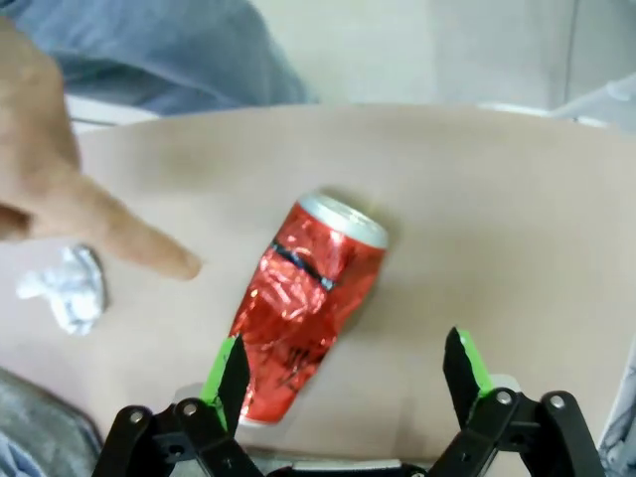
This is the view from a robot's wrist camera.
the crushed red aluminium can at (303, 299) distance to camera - 166 mm.
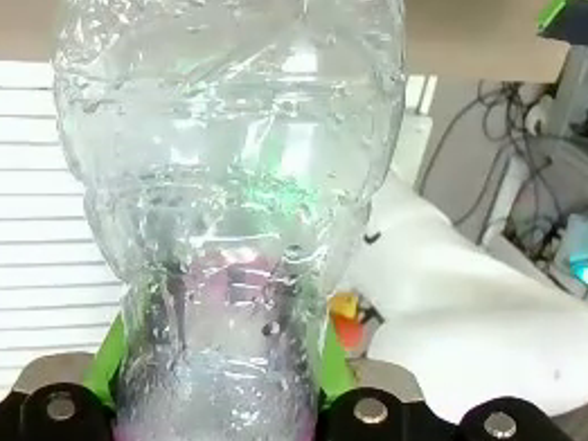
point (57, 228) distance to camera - 756 mm.
